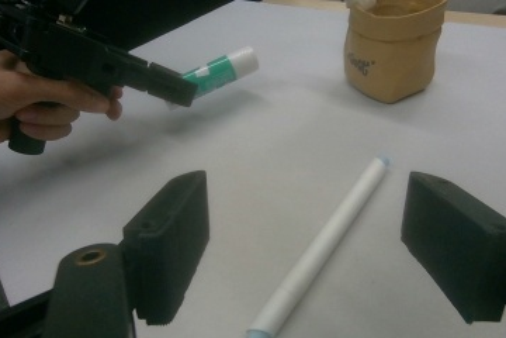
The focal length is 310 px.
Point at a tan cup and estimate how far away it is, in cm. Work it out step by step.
Location: (392, 47)
Opposite edges: (345, 52), (435, 52)
Apparent size = 435 - 345 = 90 px
Actual size ≈ 7.6 cm
Distance = focal length × actual size / apparent size = 310 × 7.6 / 90 = 26.2 cm
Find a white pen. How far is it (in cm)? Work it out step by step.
Location: (336, 228)
Opposite edges: (310, 243), (329, 256)
Apparent size = √((329 - 310)² + (256 - 243)²) = 23 px
Actual size ≈ 1.3 cm
Distance = focal length × actual size / apparent size = 310 × 1.3 / 23 = 17.5 cm
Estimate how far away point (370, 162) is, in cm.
23.2
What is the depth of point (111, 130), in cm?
32.2
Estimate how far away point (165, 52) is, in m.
0.453
